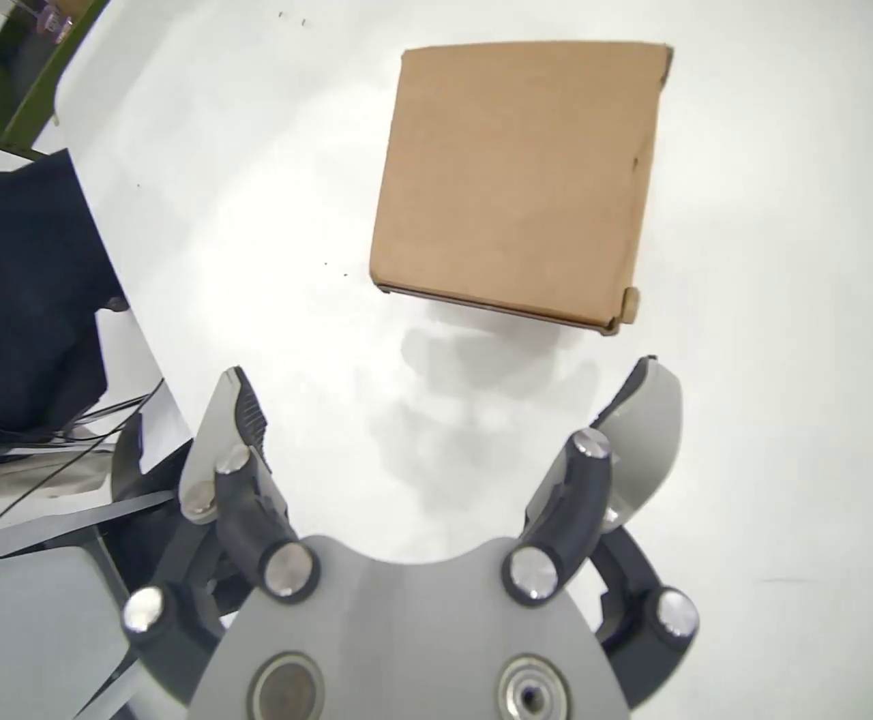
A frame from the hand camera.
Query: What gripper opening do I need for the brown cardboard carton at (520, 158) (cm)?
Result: 7.9
